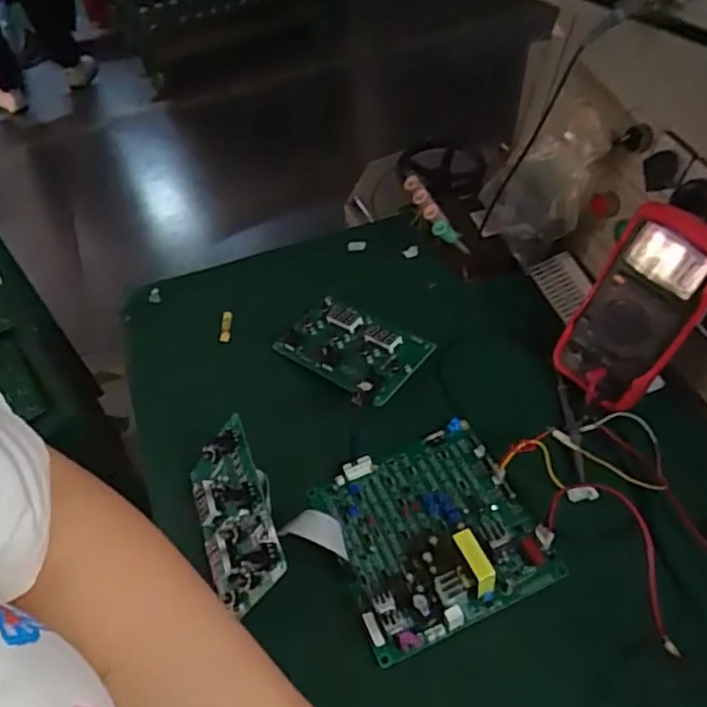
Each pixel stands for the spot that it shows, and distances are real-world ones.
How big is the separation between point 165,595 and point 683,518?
1.447 feet

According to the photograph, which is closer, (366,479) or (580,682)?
(580,682)

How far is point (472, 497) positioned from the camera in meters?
0.602

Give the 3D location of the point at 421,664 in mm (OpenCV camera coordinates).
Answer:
(56, 257, 532)

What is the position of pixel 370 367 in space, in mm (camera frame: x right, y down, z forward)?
(19, 15, 686)

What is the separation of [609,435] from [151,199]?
2.121 meters

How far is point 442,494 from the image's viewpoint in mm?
607

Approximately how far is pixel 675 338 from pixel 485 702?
1.151 ft

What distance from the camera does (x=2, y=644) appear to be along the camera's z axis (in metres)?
0.202

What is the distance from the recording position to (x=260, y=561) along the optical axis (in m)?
0.526

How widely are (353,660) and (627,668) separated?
22.0cm

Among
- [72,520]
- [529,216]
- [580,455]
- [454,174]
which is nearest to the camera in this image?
[72,520]

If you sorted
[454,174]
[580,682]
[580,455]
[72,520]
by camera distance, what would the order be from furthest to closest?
[454,174]
[580,455]
[580,682]
[72,520]

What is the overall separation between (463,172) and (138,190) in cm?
162.8

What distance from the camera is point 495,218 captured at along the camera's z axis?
0.794 meters

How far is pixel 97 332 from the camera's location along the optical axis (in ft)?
7.581

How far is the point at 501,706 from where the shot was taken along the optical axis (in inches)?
20.44

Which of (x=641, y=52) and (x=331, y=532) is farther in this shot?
(x=641, y=52)

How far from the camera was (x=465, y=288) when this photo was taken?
773 millimetres

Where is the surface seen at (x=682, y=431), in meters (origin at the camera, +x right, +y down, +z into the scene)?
(0.322, 0.077, 0.630)

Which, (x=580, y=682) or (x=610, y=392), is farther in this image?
(x=610, y=392)

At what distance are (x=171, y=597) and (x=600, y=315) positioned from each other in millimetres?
470

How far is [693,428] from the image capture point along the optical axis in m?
0.622
